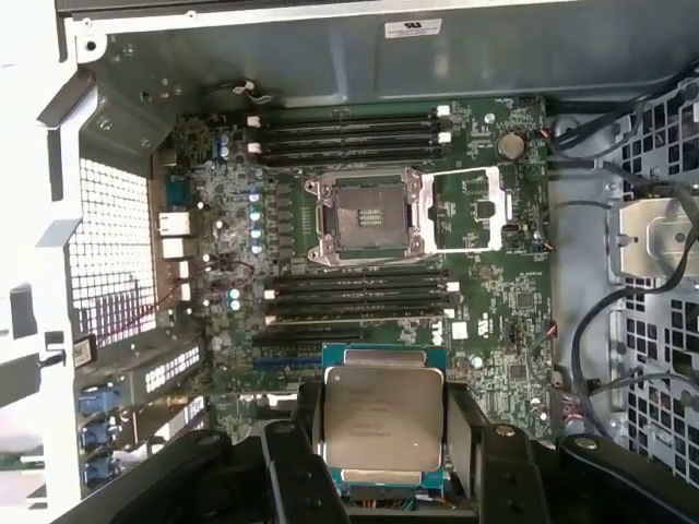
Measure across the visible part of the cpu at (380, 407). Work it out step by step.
Physical size ≈ 5.0 cm
Edges: (379, 483), (382, 346)
Apparent size = √((382 − 379)² + (483 − 346)²) = 137 px
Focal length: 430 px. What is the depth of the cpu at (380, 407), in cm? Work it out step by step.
Depth = focal length × physical size ÷ apparent size = 430 × 5.0 ÷ 137 = 15.7 cm
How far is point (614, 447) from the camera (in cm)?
10.4
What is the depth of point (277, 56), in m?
0.257
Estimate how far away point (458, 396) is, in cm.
14.5
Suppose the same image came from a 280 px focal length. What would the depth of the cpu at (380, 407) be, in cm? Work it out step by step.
Depth = focal length × physical size ÷ apparent size = 280 × 5.0 ÷ 137 = 10.2 cm
